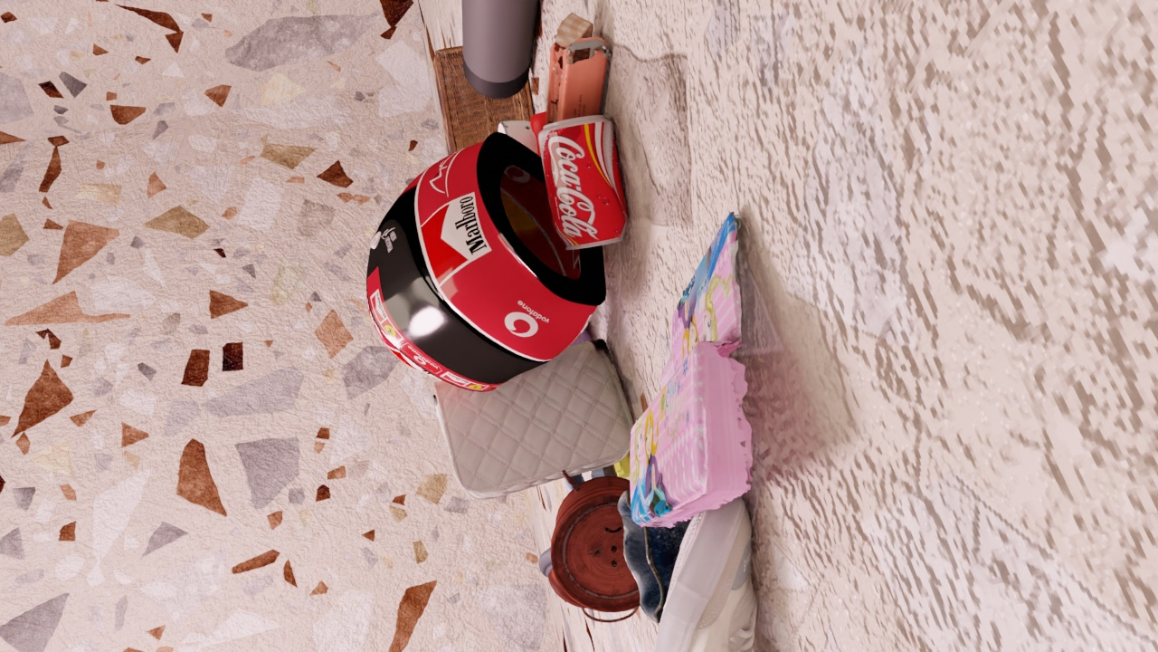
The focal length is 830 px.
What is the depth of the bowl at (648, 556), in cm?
70.5
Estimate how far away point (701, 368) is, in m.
0.521
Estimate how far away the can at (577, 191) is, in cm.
70.4
